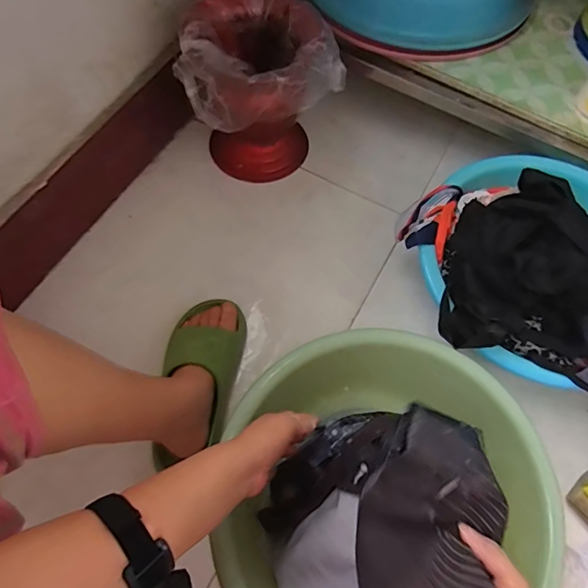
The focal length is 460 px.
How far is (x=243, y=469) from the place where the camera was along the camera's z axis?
16.44 inches

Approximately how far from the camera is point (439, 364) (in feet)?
1.908

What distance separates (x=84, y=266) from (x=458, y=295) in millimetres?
587

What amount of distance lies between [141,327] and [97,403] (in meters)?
0.364

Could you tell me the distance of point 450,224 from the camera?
26.19 inches

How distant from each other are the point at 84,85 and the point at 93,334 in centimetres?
38.5

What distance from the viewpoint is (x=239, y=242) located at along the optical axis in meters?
0.814

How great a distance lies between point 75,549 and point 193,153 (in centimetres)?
71.4

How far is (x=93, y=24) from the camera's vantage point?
66.7 cm

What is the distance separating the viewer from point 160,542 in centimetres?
34.5

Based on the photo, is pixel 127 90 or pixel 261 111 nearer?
pixel 261 111

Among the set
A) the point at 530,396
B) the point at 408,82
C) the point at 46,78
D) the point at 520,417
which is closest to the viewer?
the point at 520,417

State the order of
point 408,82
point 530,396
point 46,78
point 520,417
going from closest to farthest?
point 520,417 < point 46,78 < point 530,396 < point 408,82

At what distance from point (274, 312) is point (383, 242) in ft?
0.779

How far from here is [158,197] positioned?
831mm

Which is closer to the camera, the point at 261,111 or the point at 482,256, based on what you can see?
the point at 482,256

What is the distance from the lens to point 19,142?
0.666 m

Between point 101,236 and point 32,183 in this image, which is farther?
point 101,236

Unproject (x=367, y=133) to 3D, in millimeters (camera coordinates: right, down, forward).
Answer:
(145, -314, 894)

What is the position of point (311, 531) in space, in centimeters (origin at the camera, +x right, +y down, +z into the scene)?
(1.9, 25.0, 47.6)

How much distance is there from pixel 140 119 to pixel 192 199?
0.162m

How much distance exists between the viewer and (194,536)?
0.381 meters

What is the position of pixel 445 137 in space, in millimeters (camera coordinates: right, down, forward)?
(304, -313, 908)
